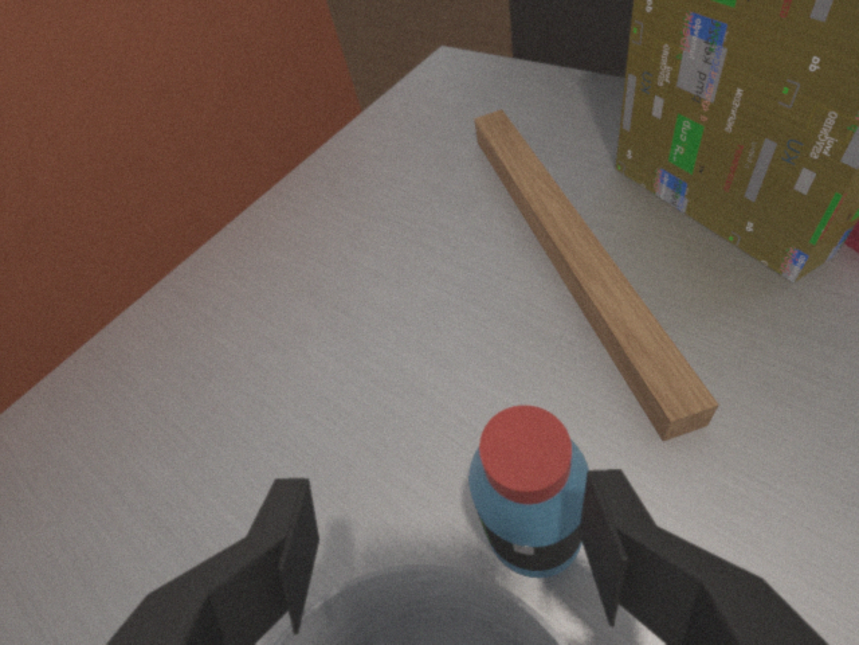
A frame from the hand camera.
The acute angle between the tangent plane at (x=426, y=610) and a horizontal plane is 82°.
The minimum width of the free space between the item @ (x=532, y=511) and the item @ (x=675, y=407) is 5.4 cm.
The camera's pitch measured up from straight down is 38°.
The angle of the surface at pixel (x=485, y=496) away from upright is 27°.
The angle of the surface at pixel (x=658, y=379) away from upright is 90°.
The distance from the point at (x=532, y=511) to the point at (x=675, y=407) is 10.7 cm.
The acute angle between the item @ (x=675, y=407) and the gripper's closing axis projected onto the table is 75°.
